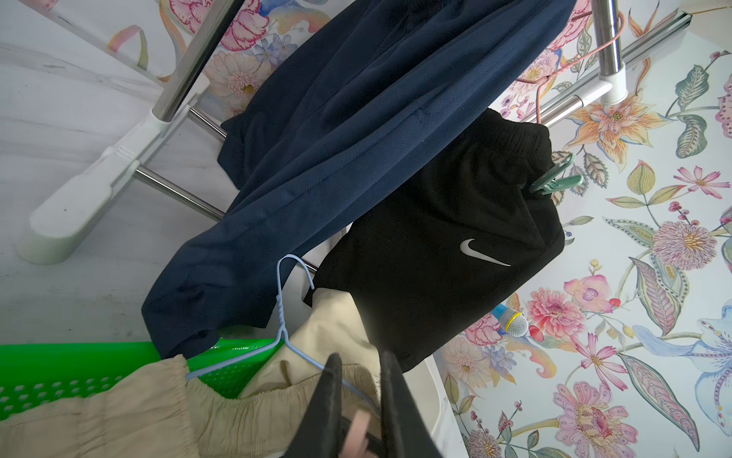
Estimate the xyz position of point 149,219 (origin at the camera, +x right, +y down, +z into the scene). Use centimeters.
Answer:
(-26.3, -0.4, 31.6)

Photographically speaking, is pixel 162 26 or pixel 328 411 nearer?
pixel 328 411

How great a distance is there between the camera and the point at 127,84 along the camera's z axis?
38.8 cm

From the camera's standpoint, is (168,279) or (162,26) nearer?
(168,279)

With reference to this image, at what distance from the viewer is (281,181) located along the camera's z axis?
0.718ft

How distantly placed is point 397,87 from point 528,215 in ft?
0.697

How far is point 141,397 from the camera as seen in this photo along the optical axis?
0.460ft

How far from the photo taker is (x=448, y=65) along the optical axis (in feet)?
0.594

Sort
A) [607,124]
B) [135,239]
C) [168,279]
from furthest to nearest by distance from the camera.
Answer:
1. [607,124]
2. [135,239]
3. [168,279]

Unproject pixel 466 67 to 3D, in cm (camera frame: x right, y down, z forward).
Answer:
(7.2, -10.1, 17.8)

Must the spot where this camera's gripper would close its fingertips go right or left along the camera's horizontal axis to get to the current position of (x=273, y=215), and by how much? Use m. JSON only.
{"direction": "left", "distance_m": 0.071}

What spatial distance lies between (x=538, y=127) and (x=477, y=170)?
0.271 ft

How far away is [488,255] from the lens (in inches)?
12.94

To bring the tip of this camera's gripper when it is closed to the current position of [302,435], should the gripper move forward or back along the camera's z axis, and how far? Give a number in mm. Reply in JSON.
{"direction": "back", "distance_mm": 34}

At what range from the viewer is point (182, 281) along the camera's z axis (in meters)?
0.207

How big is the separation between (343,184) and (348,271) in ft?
0.912

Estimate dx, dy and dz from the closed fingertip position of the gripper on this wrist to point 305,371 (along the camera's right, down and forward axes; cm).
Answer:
(-6.0, 9.5, 17.5)

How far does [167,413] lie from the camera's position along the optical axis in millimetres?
142

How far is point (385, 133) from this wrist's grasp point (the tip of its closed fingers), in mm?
148

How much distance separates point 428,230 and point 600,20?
1.059 feet

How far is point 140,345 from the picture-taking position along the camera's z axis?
0.582 feet

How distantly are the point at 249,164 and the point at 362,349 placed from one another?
345mm

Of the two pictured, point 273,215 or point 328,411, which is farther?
point 273,215

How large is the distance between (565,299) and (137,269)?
86.2 cm

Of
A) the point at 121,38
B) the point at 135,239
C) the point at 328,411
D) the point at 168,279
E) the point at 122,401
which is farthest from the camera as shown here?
the point at 121,38

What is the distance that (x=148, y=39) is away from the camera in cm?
42.4

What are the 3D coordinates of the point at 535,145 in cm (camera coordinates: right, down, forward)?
(21.8, -9.2, 32.4)
